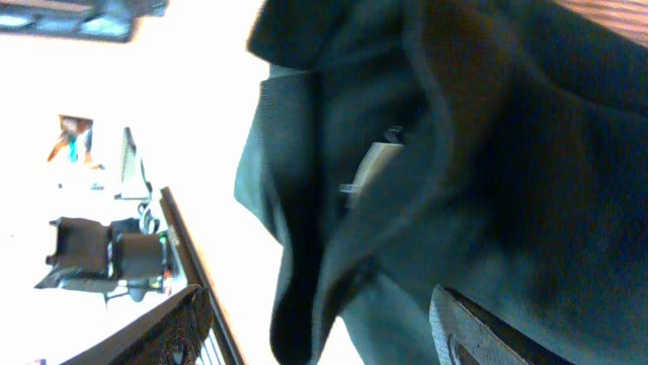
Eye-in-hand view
**Question:** Checking alignment with the dark garment at <500, 214>: does the arm go left or right?
**Answer:** right

**Question:** How far should I advance the hand so its fingertips are level with the dark garment at <500, 214>? Spell it out.
**Answer:** two inches

